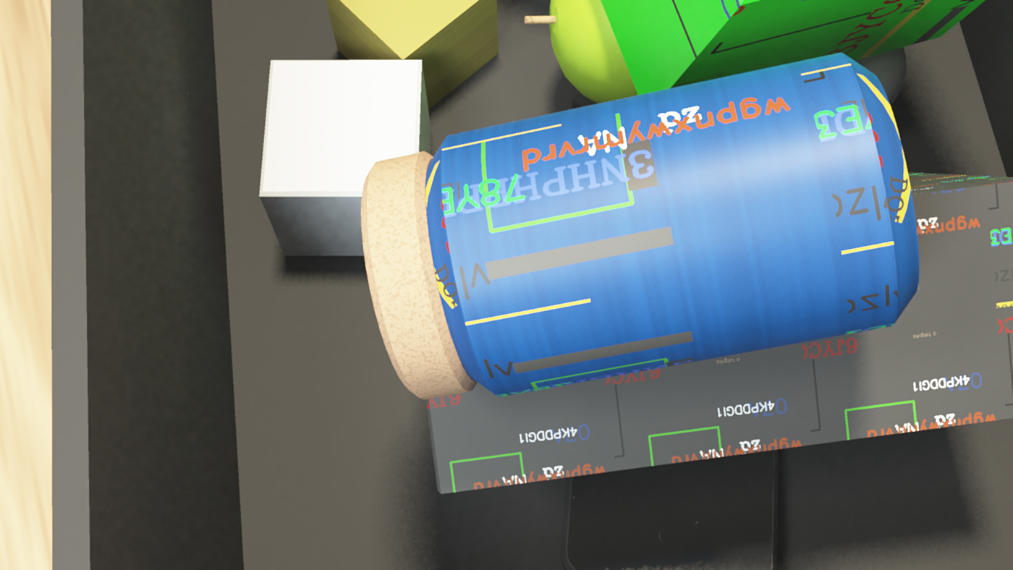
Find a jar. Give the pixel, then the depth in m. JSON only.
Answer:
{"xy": [644, 232], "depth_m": 0.280}

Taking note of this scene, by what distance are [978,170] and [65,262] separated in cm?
33.3

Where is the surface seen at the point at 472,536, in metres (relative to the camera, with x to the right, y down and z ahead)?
(-0.011, 0.083, 0.436)

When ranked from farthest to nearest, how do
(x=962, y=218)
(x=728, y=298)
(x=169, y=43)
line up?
(x=169, y=43)
(x=962, y=218)
(x=728, y=298)

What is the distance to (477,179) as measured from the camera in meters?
0.290

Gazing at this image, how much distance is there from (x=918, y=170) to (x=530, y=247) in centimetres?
25.1

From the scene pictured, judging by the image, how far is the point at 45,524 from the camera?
0.443 m

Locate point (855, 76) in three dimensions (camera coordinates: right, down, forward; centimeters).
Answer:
(7.5, -4.5, 28.3)

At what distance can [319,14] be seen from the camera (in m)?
0.514

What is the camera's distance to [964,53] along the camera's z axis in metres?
0.503

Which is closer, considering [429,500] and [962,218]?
[962,218]

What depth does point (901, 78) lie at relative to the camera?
17.69 inches

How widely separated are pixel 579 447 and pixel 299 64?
0.569 ft

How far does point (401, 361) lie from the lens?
0.974 ft

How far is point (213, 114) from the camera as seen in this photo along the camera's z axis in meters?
0.488

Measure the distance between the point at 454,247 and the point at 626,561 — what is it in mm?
173

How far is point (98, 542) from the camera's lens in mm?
275

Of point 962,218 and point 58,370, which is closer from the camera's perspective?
point 58,370
